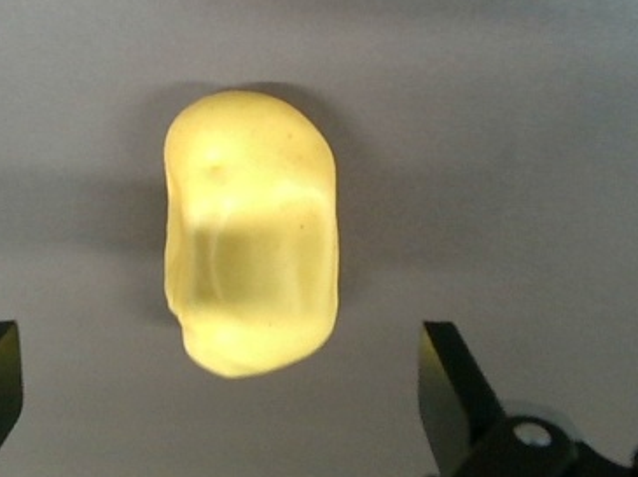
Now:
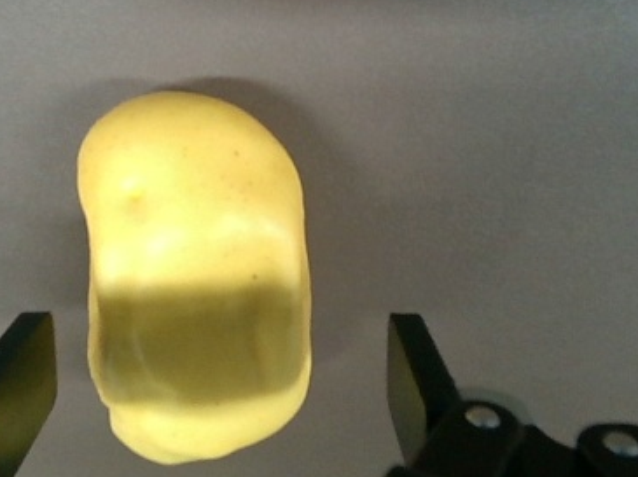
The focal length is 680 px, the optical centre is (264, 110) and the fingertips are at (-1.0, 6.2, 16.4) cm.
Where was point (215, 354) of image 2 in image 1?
[269, 287]
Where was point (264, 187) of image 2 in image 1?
[310, 161]
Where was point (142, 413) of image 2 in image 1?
[211, 331]
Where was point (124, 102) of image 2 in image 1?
[201, 99]
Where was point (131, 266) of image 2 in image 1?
[212, 215]
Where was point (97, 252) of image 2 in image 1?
[182, 206]
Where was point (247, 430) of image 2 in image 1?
[292, 348]
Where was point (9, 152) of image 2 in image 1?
[104, 136]
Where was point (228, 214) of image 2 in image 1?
[284, 178]
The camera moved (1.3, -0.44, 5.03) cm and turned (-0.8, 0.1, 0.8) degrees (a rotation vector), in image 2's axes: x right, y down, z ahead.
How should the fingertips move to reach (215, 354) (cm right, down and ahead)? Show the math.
In image 1: (269, 287)
Lens distortion: small
Without the rotation = (269, 287) rotated by (0.8, -0.1, -0.8) degrees = (270, 277)
Shift in y = 277 − 354 = -77 px
Pixels from centre = 277 − 110 = 167 px
Depth = (focal length × move down − pixels from centre × move ahead) ÷ shift = (680 × (-0.44) − 167 × 5.03) ÷ (-77) = (-299.2 − 840.01) ÷ (-77) = -1139.21 ÷ (-77) = 14.8 cm
Right of the camera = (x − centre x) × depth ÷ focal length = (215 − 264) × 14.8 ÷ 680 = -1.1 cm
Down from the camera = (y − centre y) × depth ÷ focal length = (354 − 110) × 14.8 ÷ 680 = 5.3 cm
Offset = (right, down, depth) − fingertips = (-1.1, 5.3, 14.8) − (-1.0, 6.2, 16.4) = (-0.1, -0.9, -1.6) cm
Between the fingers? maybe
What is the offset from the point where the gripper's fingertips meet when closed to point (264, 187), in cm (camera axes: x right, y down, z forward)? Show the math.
In image 1: (310, 161)
Lens distortion: small
Without the rotation = (310, 161) rotated by (0.8, -0.1, -0.8) degrees = (309, 151)
Shift in x = 309 − 264 = 45 px
Pixels from centre = 309 − 264 = 45 px
Depth = (focal length × move right − pixels from centre × move ahead) ÷ shift = (680 × 1.3 − 45 × 5.03) ÷ 45 = (884 − 226.35) ÷ 45 = 657.65 ÷ 45 = 14.6 cm
Right of the camera = (x − centre x) × depth ÷ focal length = (264 − 264) × 14.6 ÷ 680 = 0.0 cm
Down from the camera = (y − centre y) × depth ÷ focal length = (187 − 110) × 14.6 ÷ 680 = 1.7 cm
Offset = (right, down, depth) − fingertips = (0.0, 1.7, 14.6) − (-1.0, 6.2, 16.4) = (1.0, -4.5, -1.8) cm
Between the fingers? no
